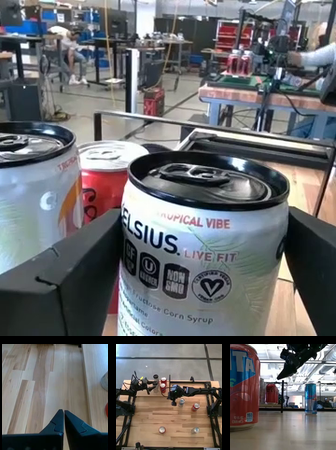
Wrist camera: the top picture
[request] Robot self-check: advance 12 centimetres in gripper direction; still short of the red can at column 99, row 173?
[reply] nope
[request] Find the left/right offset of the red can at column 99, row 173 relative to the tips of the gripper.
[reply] 0.057 metres left, more or less.
